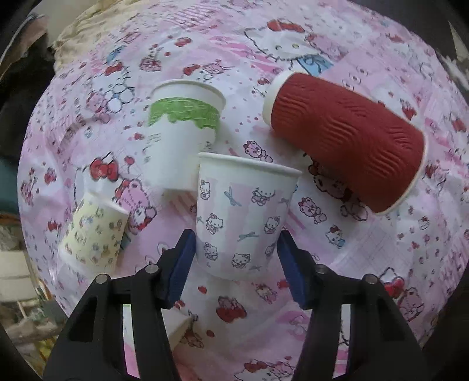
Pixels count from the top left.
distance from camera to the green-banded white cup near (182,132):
12 centimeters.
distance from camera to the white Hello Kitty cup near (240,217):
9 centimeters.
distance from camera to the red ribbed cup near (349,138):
10 centimeters.
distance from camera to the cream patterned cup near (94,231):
12 centimeters.
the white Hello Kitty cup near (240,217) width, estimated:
5 centimeters.
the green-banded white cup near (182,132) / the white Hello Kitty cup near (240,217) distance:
7 centimeters.
